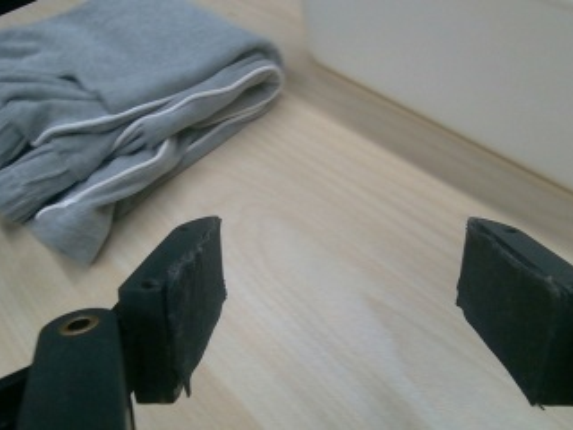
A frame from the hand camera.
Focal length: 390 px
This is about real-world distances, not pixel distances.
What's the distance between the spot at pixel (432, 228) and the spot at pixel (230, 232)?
Straight line: 0.105 m.

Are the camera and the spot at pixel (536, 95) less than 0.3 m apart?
Yep

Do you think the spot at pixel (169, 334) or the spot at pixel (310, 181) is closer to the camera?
Looks like the spot at pixel (169, 334).

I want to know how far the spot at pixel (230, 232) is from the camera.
The camera is 0.207 m from the spot at pixel (230, 232).

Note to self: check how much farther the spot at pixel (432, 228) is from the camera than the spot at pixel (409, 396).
I'd say 0.044 m.

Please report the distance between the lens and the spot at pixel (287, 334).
Somewhere near 0.171 m.

